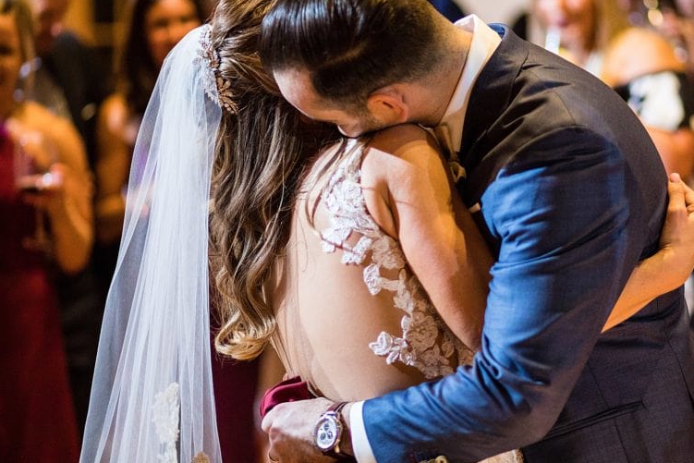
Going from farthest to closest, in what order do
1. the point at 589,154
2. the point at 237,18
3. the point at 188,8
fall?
the point at 188,8
the point at 237,18
the point at 589,154

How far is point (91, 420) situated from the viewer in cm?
227

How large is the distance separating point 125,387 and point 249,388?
1944mm

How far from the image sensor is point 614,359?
1.81 meters

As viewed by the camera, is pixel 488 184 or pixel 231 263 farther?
pixel 231 263

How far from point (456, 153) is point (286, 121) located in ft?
1.14

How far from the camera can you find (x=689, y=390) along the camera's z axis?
186 cm

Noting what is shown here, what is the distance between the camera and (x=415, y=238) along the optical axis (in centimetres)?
173

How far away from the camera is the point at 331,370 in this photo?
6.14 ft

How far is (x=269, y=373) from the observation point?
166 inches

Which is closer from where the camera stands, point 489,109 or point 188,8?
point 489,109

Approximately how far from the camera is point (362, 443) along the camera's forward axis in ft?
5.73

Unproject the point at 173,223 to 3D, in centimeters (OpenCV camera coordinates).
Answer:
(-33, -2, 211)

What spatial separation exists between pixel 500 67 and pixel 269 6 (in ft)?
1.52

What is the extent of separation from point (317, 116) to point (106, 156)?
107 inches

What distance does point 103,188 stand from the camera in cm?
431

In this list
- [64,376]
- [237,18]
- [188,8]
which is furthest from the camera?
[188,8]

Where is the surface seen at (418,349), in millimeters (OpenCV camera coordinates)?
(119, 198, 1820)

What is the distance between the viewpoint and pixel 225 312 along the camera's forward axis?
2122mm

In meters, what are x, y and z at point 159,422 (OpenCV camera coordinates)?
(-0.36, 0.37, 2.10)

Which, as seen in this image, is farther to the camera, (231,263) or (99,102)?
(99,102)

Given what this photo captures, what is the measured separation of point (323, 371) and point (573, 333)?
18.5 inches

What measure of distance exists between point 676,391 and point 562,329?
1.16 feet
